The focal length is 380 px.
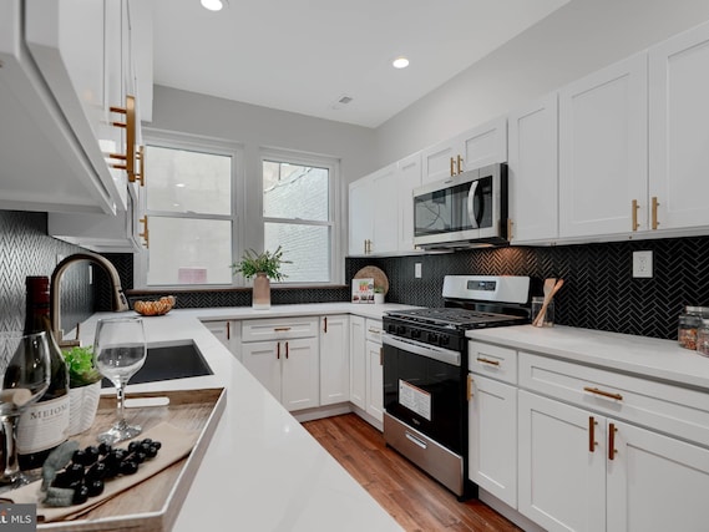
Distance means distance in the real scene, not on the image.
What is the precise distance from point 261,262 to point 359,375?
1261 mm

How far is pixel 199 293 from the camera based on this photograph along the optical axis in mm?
3302

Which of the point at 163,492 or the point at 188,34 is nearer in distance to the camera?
the point at 163,492

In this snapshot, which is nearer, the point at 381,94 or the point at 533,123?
the point at 533,123

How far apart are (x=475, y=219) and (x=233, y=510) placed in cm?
206

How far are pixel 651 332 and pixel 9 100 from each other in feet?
7.74

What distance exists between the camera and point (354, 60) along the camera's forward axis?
280 centimetres

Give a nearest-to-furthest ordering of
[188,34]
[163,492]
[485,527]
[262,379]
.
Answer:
1. [163,492]
2. [485,527]
3. [188,34]
4. [262,379]

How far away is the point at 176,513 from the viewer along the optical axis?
1.65 feet

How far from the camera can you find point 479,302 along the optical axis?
104 inches

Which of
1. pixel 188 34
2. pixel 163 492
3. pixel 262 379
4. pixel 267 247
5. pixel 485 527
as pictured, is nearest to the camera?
pixel 163 492

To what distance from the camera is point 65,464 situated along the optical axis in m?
0.55

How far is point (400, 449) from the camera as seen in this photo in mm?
2472

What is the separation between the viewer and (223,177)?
3.54 meters

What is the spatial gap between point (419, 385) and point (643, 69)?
187 cm

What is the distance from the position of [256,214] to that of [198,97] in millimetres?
1104

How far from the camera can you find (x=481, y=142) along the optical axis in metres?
2.36

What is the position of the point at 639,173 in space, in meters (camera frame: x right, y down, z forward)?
(1.19, -0.39, 1.61)

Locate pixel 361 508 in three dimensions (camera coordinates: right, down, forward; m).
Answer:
(0.01, 0.33, 0.52)

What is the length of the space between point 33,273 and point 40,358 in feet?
3.24

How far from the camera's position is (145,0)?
1.72m

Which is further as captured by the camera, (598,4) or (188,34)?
(188,34)

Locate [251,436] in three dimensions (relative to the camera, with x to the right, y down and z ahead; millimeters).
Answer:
(-205, 337, 751)
